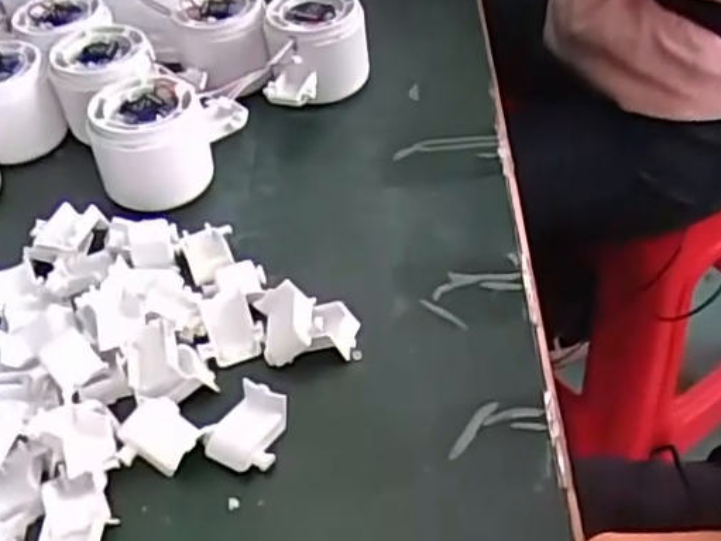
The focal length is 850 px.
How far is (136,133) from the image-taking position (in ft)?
1.374

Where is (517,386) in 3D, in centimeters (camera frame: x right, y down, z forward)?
(6.5, 4.8, 35.2)

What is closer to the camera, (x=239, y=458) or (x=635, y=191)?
(x=239, y=458)

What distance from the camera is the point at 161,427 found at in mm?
344

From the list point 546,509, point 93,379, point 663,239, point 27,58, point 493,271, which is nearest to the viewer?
point 546,509

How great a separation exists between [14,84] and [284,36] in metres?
0.149

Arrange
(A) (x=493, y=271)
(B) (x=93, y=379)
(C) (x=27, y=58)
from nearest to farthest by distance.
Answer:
(B) (x=93, y=379), (A) (x=493, y=271), (C) (x=27, y=58)

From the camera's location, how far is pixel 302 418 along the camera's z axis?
0.354 metres

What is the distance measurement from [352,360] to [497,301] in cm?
7.2

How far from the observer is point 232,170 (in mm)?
474

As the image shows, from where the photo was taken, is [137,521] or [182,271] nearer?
[137,521]

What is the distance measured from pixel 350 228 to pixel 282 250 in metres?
0.037

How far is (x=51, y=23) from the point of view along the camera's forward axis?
0.508 metres

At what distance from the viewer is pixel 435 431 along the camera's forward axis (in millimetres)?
346

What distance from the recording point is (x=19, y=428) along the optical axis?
34.6 cm

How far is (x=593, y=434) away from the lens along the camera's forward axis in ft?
3.079

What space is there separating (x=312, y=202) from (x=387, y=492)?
0.577ft

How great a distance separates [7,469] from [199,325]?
3.82 inches

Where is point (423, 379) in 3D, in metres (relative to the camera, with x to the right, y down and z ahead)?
(0.027, 0.046, 0.365)

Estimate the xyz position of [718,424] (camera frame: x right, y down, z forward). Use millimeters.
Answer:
(441, 189, 1043)

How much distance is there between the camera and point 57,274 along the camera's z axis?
412mm

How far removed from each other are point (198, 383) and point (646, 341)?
63.9cm
